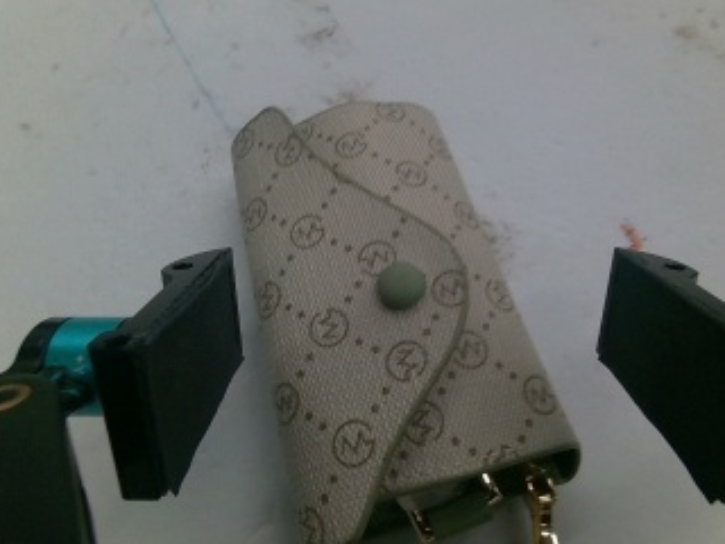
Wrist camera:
Can you tell how far pixel (x=488, y=30) is from the camera in meters? Roughly is fine. Just the number. -> 0.20
Who's farther from the camera here, pixel (x=624, y=456) or pixel (x=198, y=171)? -> pixel (x=198, y=171)
Which one's further back, pixel (x=87, y=109) or pixel (x=687, y=345)? -> pixel (x=87, y=109)
From the camera, how far is pixel (x=676, y=481) in meters? Roughly is fine. Just the number. -> 0.11
camera to pixel (x=352, y=486) distance pls
Answer in meters. Roughly is fine. Just the number. -> 0.09
Based on this photo, what's the distance between pixel (x=624, y=456) and pixel (x=352, y=486) in meters? Roughly is fine. Just the number. -> 0.07
What's the 3D distance pixel (x=488, y=30) to pixel (x=198, y=171) in meters? Roughly is fine. Just the number. -> 0.13
